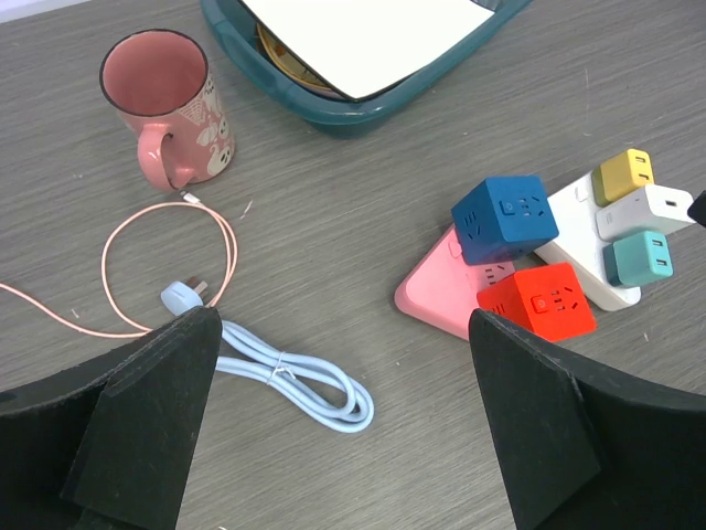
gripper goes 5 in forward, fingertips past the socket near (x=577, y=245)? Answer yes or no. no
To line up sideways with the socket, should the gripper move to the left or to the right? right
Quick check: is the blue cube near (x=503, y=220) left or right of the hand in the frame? right
